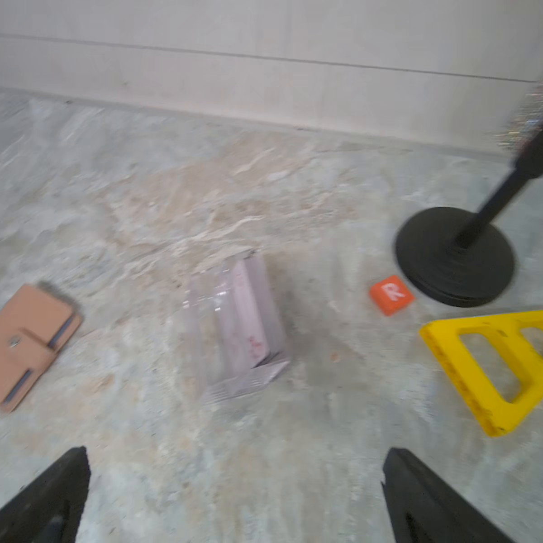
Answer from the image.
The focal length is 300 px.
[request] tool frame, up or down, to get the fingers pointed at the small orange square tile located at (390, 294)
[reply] down
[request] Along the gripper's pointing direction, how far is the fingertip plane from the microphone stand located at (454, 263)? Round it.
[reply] approximately 23 centimeters
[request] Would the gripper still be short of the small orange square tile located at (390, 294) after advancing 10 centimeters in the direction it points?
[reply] yes
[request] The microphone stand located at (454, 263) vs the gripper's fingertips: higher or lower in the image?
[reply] higher
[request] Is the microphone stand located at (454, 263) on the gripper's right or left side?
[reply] right
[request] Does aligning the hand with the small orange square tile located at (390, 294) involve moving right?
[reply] yes
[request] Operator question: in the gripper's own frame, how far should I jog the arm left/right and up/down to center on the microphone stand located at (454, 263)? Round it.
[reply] 24 centimeters right; 3 centimeters down
